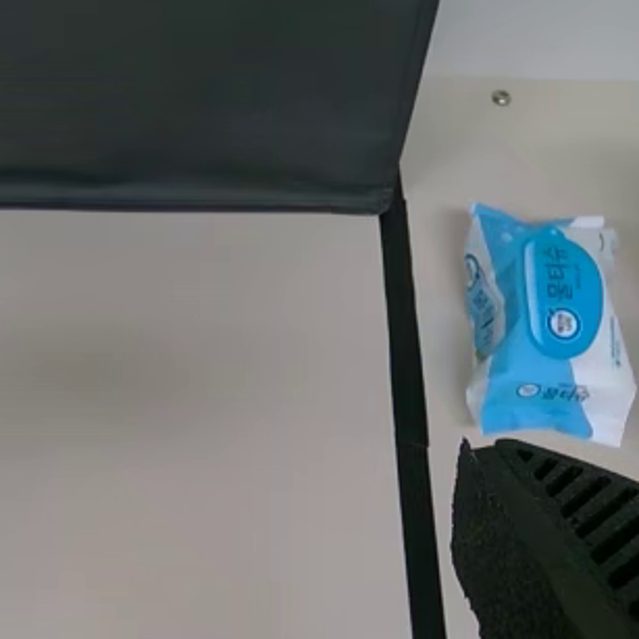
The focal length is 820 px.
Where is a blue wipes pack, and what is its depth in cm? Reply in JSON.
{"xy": [552, 361], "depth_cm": 43.9}
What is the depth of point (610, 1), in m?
0.541
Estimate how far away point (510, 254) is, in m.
0.464
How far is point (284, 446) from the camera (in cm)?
47.2
